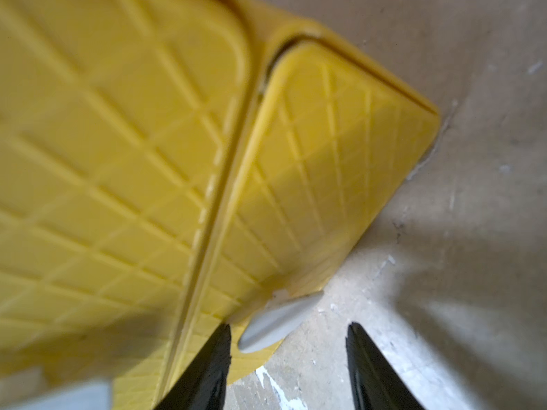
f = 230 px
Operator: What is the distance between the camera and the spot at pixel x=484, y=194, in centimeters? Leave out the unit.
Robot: 7.3
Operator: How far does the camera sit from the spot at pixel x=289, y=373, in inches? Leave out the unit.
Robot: 6.3
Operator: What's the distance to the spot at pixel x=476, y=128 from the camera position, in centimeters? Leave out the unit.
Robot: 7.4
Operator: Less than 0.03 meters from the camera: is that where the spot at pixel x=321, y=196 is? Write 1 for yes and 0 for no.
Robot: 0
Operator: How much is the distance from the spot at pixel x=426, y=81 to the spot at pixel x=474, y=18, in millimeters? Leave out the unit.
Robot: 20
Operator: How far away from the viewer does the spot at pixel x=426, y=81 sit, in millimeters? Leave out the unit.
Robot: 86
